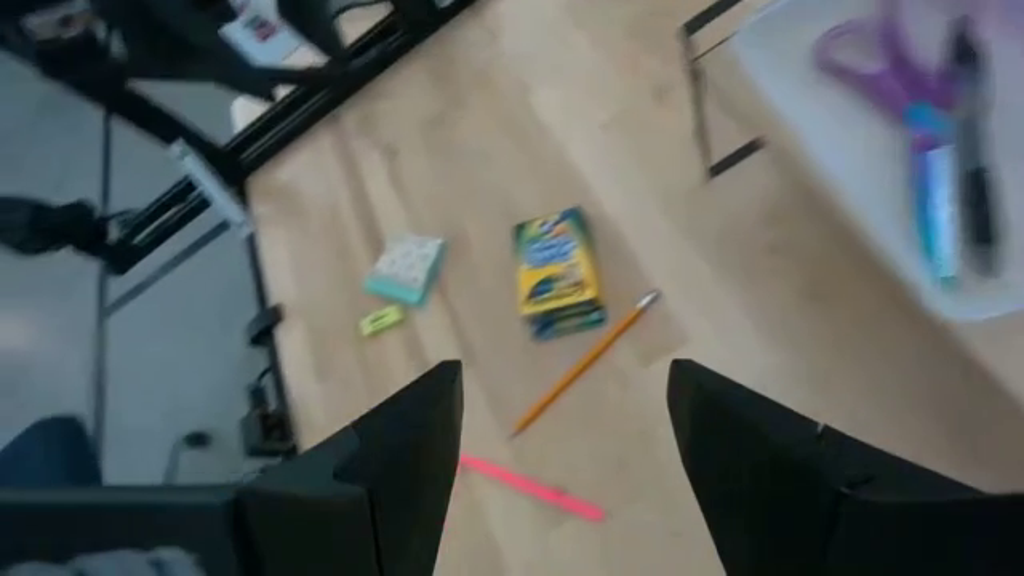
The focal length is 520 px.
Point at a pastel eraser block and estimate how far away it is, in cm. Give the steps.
Position in the image: (404, 272)
Edges: (394, 299), (413, 236)
Apparent span = √((413 - 394)² + (299 - 236)²) = 66 px
True span ≈ 7.6 cm
Depth = focal length · true span / apparent span = 520 · 7.6 / 66 = 59.9 cm
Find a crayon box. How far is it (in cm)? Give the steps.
Position in the image: (560, 296)
Edges: (545, 217), (566, 332)
Apparent span = √((566 - 545)² + (332 - 217)²) = 117 px
True span ≈ 11.3 cm
Depth = focal length · true span / apparent span = 520 · 11.3 / 117 = 50.2 cm
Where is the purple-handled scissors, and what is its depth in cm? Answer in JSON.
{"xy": [898, 85], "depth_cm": 28.4}
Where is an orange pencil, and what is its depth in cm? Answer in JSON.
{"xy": [652, 295], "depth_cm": 46.7}
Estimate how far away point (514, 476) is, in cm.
46.3
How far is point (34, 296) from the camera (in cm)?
257.7
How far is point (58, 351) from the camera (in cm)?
232.2
